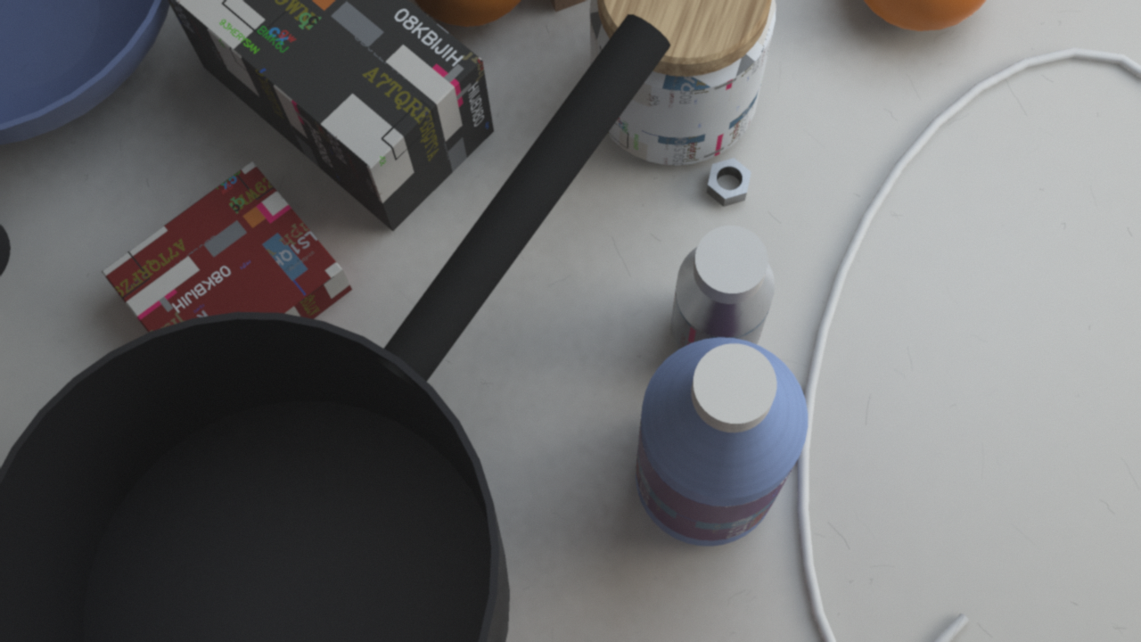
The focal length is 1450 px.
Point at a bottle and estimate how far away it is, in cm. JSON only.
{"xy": [718, 440], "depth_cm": 53.6}
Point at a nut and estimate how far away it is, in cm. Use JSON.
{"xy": [734, 171], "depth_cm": 70.8}
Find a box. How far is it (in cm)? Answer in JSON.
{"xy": [229, 259], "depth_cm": 67.4}
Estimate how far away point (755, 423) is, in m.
0.523
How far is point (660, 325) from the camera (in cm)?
69.0
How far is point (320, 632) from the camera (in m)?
0.643
